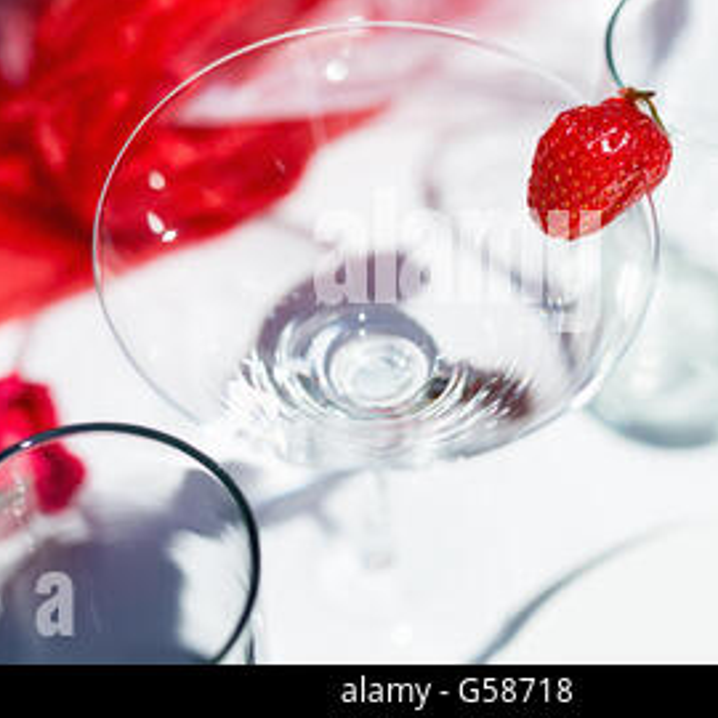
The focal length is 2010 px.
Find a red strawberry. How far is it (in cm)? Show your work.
Position in the image: (597, 163)
Opposite edges: (538, 222), (652, 107)
Apparent span = sqrt((652 - 538)**2 + (222 - 107)**2) = 162 px
Actual span ~ 3.2 cm
Depth = focal length * actual span / apparent span = 2010 * 3.2 / 162 = 39.7 cm
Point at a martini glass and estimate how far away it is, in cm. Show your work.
Position in the image: (360, 256)
Opposite edges: (105, 187), (631, 331)
Apparent span = sqrt((631 - 105)**2 + (331 - 187)**2) = 545 px
Actual span ~ 11.6 cm
Depth = focal length * actual span / apparent span = 2010 * 11.6 / 545 = 42.8 cm
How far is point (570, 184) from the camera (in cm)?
39.9
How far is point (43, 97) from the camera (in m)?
0.489
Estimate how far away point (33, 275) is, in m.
0.468
